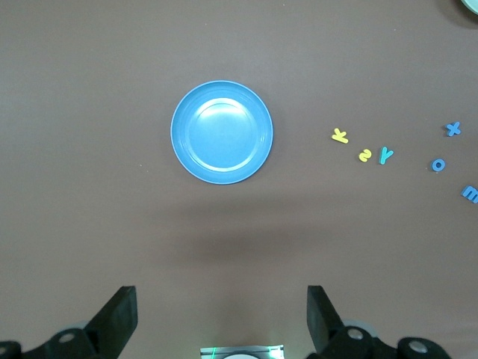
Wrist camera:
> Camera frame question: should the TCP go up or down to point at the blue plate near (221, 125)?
Should be up.
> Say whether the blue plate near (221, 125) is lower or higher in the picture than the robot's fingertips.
In the picture, the blue plate near (221, 125) appears higher than the robot's fingertips.
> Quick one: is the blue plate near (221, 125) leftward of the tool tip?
Yes
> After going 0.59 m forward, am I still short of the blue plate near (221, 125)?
No
